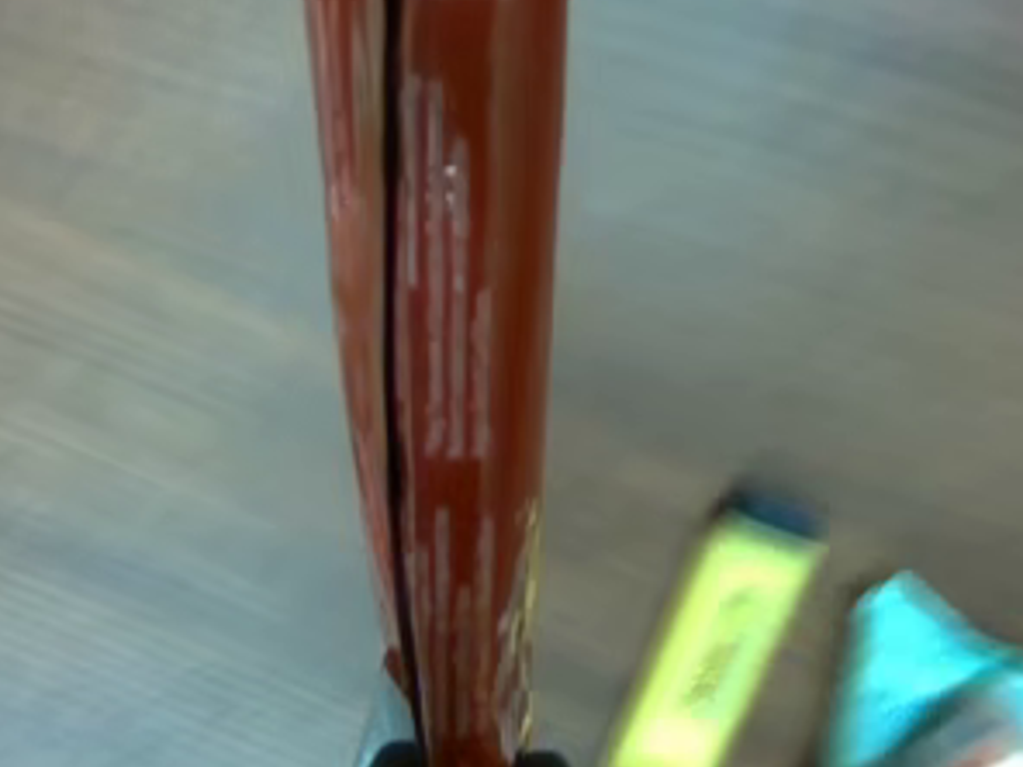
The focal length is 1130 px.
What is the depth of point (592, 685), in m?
0.285
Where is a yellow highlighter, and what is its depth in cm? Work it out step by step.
Position in the image: (748, 578)
Edges: (648, 665), (744, 712)
Size in the image = √((744 - 648)² + (712 - 665)²) = 107 px
True size ≈ 2.7 cm
Distance = focal length × true size / size in the image = 1130 × 2.7 / 107 = 28.5 cm
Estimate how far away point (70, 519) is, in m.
0.279
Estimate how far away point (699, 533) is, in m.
0.276
